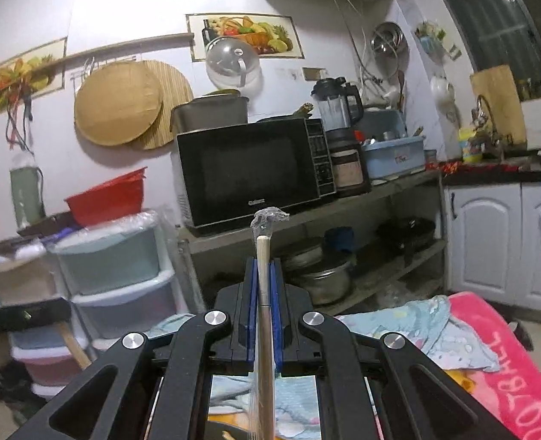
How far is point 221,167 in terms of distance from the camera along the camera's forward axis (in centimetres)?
68.6

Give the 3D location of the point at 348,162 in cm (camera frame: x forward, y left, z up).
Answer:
(86.5, -27.1, 19.5)

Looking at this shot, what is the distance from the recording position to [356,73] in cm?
129.7

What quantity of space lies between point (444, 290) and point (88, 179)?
1741 millimetres

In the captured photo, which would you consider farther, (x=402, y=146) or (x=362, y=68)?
(x=362, y=68)

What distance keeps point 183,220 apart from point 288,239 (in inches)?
19.18

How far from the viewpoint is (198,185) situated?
0.668 meters

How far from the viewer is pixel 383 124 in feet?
3.741

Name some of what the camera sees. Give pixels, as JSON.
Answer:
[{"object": "white cabinets", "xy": [527, 242]}]

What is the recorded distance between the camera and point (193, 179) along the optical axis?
662mm

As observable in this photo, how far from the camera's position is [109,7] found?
760 millimetres

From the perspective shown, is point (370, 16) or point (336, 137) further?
point (370, 16)

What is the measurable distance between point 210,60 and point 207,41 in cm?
12.4

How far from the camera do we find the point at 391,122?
116.9cm

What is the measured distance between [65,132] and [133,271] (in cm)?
67.6

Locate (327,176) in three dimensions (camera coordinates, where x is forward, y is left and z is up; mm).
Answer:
(825, -182, 138)

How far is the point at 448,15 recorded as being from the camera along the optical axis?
1.018 m

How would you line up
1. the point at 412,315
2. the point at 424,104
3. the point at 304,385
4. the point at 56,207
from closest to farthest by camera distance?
the point at 304,385 < the point at 412,315 < the point at 56,207 < the point at 424,104
